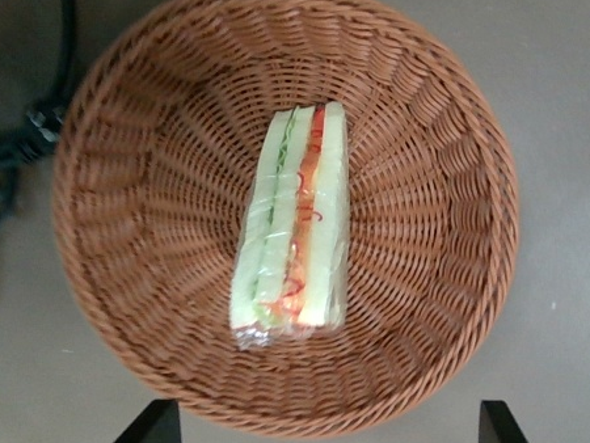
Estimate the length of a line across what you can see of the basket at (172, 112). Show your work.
Physical span ≈ 28.8 cm
Edges: (54, 208), (517, 208)
Apparent span = 517 − 54 = 463 px
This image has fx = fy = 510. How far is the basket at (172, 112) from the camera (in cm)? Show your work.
Distance from the camera = focal length × physical span ÷ apparent span = 510 × 28.8 ÷ 463 = 31.7 cm
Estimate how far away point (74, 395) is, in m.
0.414
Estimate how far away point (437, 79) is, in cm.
29.3
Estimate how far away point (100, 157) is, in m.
0.325
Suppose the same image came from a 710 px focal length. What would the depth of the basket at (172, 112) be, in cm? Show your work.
Distance from the camera = focal length × physical span ÷ apparent span = 710 × 28.8 ÷ 463 = 44.2 cm
